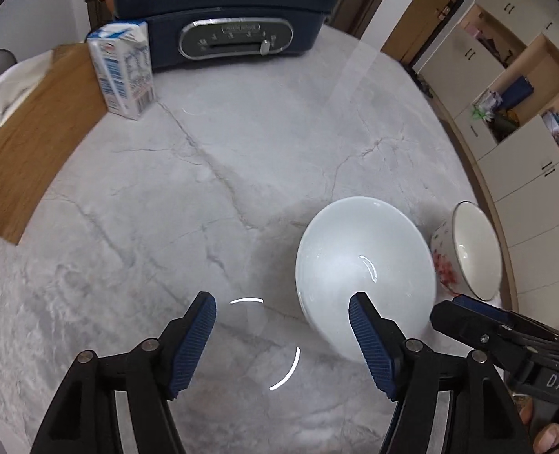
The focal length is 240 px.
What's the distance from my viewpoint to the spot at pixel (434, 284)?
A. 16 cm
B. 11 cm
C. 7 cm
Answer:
A.
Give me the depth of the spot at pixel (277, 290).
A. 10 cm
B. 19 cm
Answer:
B.
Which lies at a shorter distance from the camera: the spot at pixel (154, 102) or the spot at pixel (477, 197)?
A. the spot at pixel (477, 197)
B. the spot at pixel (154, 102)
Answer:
B.
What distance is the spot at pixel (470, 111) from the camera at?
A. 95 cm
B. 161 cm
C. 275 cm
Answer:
B.
